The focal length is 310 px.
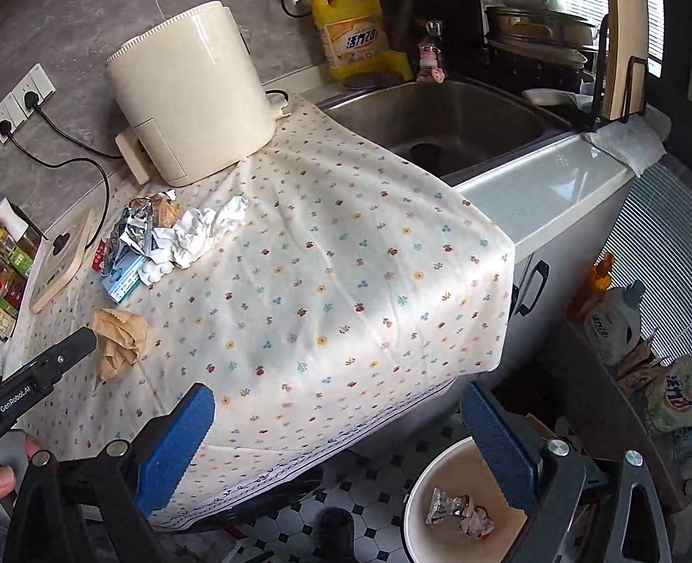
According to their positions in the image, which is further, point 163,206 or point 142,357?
point 163,206

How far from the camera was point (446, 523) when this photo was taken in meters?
0.43

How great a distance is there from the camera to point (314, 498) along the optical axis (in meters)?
0.90

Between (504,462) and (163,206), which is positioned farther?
(163,206)

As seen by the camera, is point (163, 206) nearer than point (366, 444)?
Yes

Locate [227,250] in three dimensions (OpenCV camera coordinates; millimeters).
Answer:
(-125, -33, 315)

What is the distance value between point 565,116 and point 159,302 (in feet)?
2.01

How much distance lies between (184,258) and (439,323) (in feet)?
0.85

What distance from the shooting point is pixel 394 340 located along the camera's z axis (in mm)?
236

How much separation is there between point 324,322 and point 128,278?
245 mm

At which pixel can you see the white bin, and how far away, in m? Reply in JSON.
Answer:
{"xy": [464, 514], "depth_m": 0.423}

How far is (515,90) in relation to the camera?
1.361ft

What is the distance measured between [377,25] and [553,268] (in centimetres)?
57.1

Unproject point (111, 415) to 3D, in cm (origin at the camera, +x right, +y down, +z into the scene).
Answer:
(-22.8, 12.9, 22.1)

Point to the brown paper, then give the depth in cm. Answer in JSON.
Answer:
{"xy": [119, 339], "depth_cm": 22.3}

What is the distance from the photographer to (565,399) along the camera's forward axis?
0.82m

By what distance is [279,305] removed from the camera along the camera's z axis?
25.7cm

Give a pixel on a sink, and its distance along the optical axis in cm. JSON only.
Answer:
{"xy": [443, 123], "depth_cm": 55.7}

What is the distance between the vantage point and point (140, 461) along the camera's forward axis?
0.06 metres

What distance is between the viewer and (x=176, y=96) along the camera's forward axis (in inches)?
12.48
